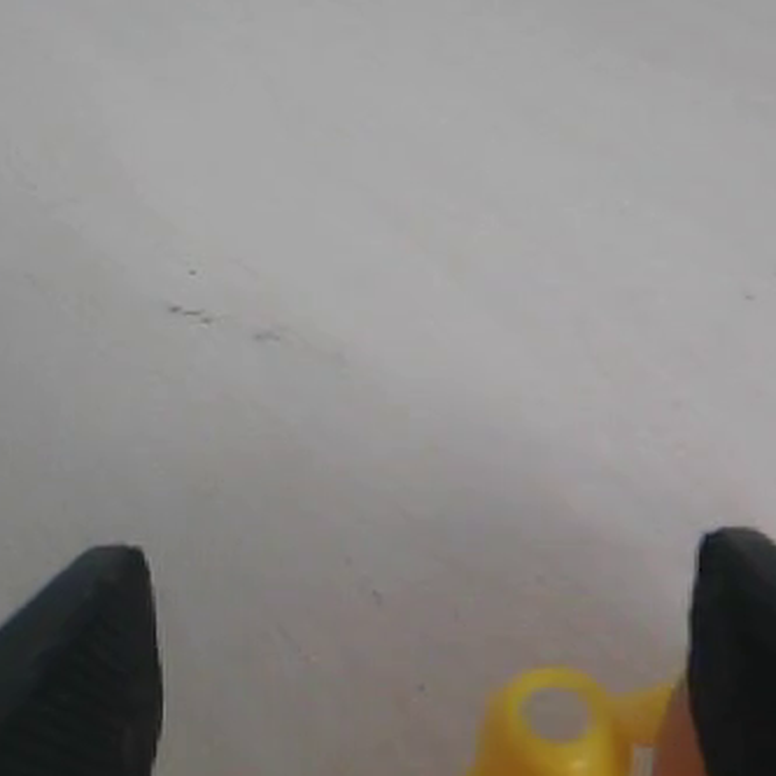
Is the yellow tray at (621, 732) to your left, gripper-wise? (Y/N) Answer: N
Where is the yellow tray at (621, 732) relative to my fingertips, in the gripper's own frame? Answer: right 2.9 cm, then down 4.1 cm, then forward 3.1 cm
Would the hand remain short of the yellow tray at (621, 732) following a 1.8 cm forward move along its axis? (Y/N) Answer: Y
